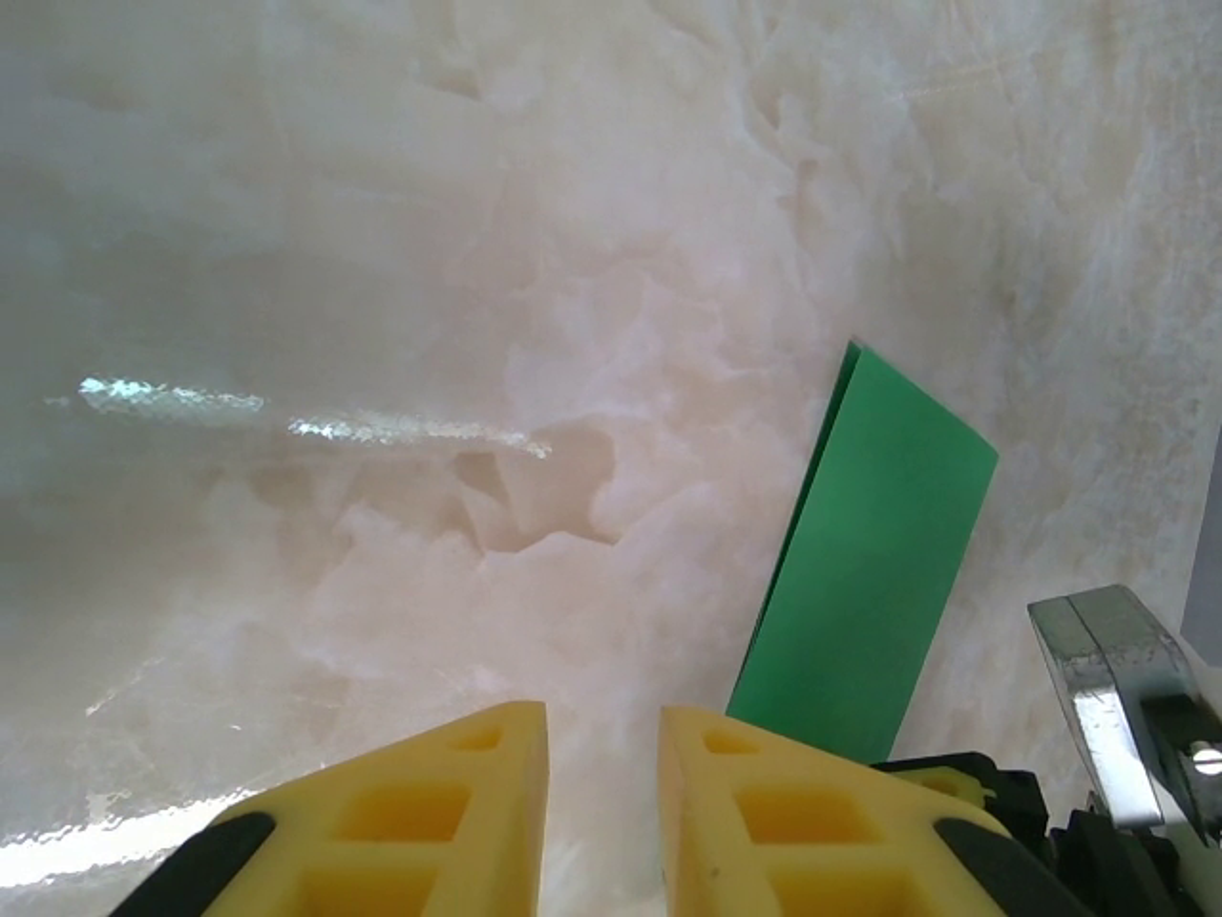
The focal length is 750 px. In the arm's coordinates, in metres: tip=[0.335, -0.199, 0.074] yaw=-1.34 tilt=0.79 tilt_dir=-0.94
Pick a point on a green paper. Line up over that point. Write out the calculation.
Green paper: pixel (898, 478)
Spot straight below the gripper: (382, 608)
Error right in the image: about 0.179 m
Error up in the image: about 0.002 m
Image right, in the arm's axes = (cos(yaw), sin(yaw)) = (cos(-1.34), sin(-1.34)) = (0.229, -0.973)
Image up, in the arm's axes = (-sin(yaw), cos(yaw)) = (0.973, 0.229)
Move = error right * image right + error up * image up = 0.179 * (0.229, -0.973) + 0.002 * (0.973, 0.229) = (0.043, -0.174) m
Target = tip + move = (0.335, -0.199) + (0.043, -0.174) = (0.378, -0.373) m
Length of the move = sqrt(0.043^2 + (-0.174)^2) = 0.179 m
Lined up to begin with (within 0.02 m)? 0.179 >= 0.02, so no
